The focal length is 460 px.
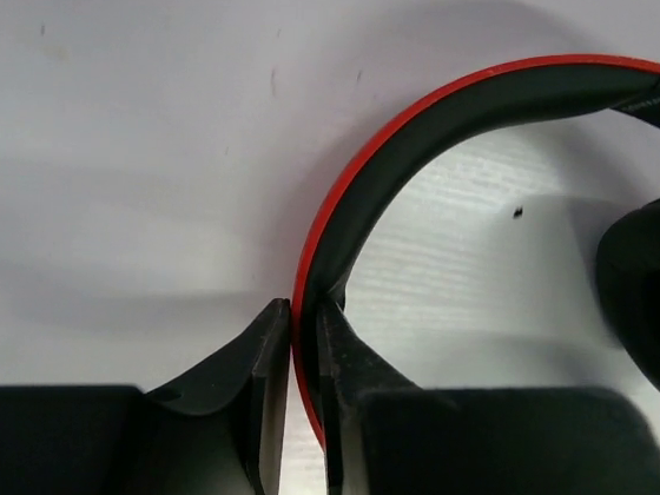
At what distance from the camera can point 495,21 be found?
0.170m

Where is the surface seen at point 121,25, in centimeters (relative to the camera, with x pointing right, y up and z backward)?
(-6.7, 7.1, -14.6)

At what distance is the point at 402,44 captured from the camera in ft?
0.539

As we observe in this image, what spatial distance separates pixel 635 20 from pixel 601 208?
7.2 cm

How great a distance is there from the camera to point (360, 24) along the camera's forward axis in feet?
0.527

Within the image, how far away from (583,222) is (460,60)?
0.081 meters

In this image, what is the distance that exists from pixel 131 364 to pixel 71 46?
106 millimetres

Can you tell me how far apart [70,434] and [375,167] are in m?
0.111

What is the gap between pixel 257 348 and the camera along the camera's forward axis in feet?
0.324

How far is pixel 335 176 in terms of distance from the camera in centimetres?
16.5

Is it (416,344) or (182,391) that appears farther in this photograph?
(416,344)

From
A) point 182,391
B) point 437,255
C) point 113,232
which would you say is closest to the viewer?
point 182,391

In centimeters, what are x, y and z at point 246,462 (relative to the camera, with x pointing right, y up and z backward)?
(-1.4, -3.5, -7.4)

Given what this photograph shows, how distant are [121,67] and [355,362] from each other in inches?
4.82

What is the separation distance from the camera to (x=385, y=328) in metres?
0.175

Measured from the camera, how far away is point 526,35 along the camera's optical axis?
17.3 cm

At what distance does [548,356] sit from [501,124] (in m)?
0.102

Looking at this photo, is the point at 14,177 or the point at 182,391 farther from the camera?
the point at 14,177

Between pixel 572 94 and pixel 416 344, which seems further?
pixel 416 344

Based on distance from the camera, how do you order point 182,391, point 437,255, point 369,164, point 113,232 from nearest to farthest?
point 182,391, point 369,164, point 113,232, point 437,255

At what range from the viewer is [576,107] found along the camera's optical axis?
0.463 ft

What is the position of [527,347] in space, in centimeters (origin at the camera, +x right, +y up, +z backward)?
(8.0, -4.1, -18.7)

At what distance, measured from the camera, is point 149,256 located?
155 millimetres
